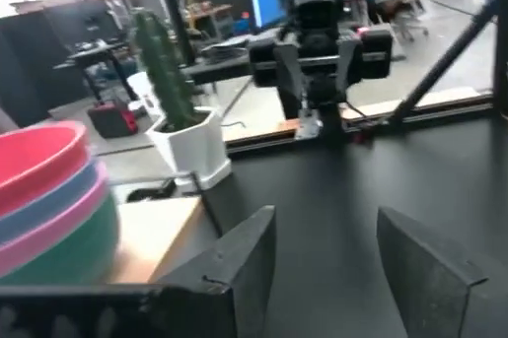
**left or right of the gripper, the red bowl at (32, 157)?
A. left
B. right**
A.

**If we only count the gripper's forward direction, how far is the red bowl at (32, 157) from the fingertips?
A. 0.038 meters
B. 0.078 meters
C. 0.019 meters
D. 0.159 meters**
D.

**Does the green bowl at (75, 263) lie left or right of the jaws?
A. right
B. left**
B.

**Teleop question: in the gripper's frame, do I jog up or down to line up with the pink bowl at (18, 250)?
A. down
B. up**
A.

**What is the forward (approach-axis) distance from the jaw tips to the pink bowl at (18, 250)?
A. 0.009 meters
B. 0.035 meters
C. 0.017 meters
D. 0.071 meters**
D.

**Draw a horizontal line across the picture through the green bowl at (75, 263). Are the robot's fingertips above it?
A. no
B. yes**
B.

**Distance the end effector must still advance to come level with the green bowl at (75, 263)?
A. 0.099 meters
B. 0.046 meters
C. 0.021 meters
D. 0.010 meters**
A.

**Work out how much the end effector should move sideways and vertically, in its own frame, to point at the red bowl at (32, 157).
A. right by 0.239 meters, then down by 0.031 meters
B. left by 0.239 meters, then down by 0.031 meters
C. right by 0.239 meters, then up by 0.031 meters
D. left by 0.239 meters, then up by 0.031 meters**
B.

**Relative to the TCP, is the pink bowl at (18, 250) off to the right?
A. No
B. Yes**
A.

